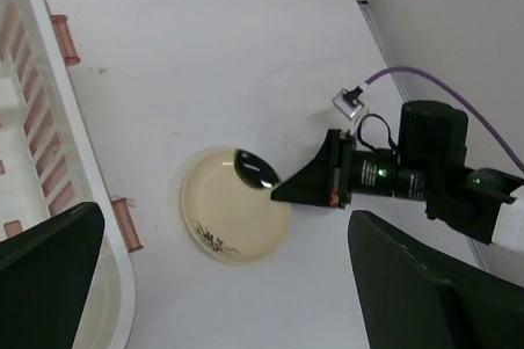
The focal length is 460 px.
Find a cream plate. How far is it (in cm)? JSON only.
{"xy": [230, 212], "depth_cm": 58.4}
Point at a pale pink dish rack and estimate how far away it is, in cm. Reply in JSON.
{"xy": [44, 31], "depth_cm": 37.1}
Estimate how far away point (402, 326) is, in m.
0.099
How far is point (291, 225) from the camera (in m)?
0.626
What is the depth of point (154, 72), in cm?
60.2
